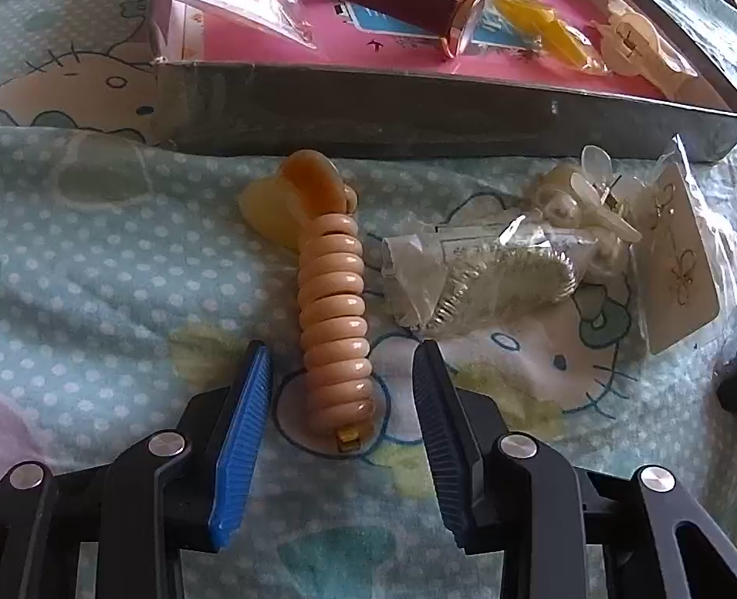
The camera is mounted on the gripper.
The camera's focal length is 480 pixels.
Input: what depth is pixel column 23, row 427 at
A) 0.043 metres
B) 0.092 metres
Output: B)
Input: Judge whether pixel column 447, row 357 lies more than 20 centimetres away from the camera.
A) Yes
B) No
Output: B)
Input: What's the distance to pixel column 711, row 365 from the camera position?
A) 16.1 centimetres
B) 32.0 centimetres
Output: A)
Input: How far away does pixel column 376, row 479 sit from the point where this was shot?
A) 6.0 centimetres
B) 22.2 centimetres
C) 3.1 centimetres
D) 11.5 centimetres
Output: D)
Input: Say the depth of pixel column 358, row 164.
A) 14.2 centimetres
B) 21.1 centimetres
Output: A)
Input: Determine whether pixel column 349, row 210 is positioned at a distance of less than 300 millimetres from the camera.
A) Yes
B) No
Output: A)
